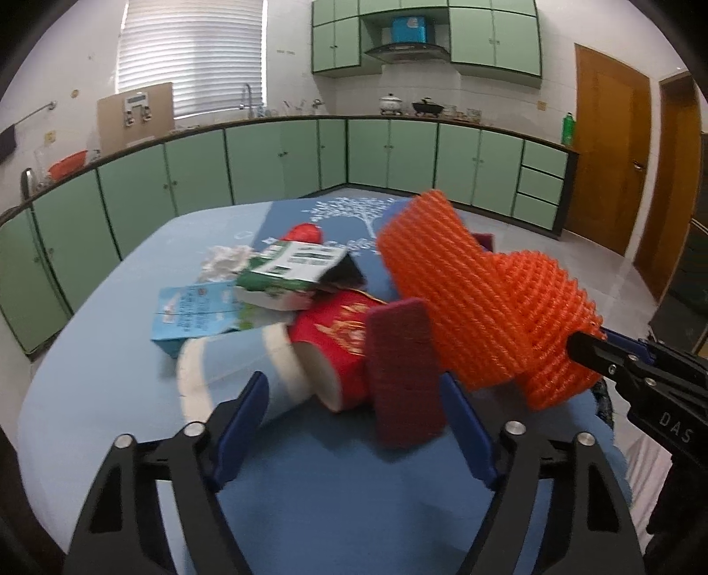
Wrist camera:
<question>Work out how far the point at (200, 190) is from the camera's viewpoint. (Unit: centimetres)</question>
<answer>141.5 cm</answer>
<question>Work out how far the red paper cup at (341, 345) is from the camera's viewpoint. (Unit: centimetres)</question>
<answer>14.9 cm</answer>
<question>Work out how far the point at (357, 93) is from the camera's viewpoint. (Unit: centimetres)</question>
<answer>242.9 cm</answer>
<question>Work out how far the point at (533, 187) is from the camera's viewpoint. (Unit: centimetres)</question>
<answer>163.0 cm</answer>
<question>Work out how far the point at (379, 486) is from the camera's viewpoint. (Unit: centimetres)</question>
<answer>12.4 cm</answer>
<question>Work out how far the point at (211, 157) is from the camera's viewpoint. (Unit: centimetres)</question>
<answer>136.9 cm</answer>
